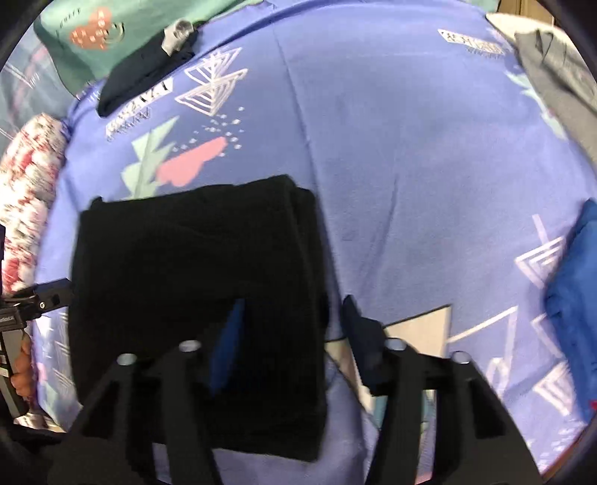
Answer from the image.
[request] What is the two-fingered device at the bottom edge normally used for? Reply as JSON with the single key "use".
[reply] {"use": "gripping and picking up objects"}
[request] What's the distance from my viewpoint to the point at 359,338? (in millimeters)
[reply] 88
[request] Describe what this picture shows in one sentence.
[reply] A black gripper reaches over a patterned blue sheet with a folded black cloth lying on it, with other fabrics around the edges and part of a hand and another black device at the left.
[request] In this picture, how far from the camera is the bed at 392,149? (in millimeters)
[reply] 158
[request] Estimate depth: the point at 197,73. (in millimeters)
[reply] 225
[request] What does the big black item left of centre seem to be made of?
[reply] Soft fabric
